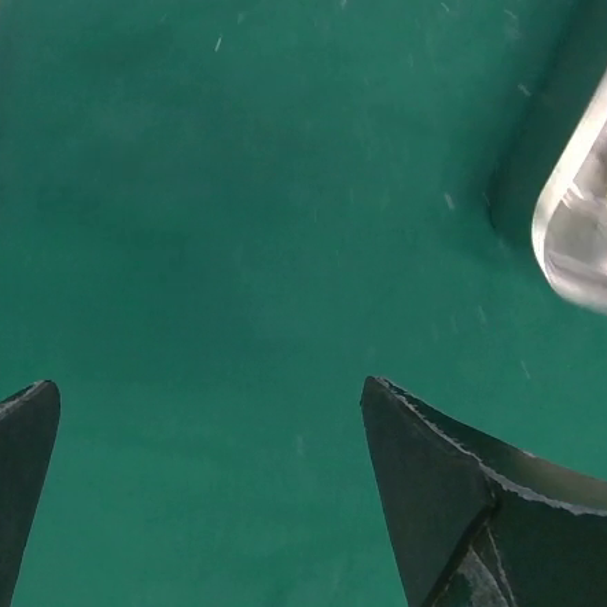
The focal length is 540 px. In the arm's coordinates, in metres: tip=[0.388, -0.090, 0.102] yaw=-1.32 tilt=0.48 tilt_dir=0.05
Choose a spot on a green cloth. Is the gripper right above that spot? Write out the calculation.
Green cloth: at (227, 224)
Going straight down, the gripper lands at: (198, 287)
Offset right in the image ≈ 0.012 m
Offset up in the image ≈ 0.027 m
Image right, in the arm's axes = (cos(yaw), sin(yaw)) = (cos(-1.32), sin(-1.32)) = (0.248, -0.969)
Image up, in the arm's axes = (-sin(yaw), cos(yaw)) = (0.969, 0.248)
Move = offset right × image right + offset up × image up = 0.012 × (0.248, -0.969) + 0.027 × (0.969, 0.248) = (0.029, -0.005) m
Goal = tip + move = (0.388, -0.090) + (0.029, -0.005) = (0.417, -0.095) m
Distance to move = √(0.029² + (-0.005)²) = 0.029 m
Lined up (within 0.02 m)? 0.029 ≥ 0.02, so no
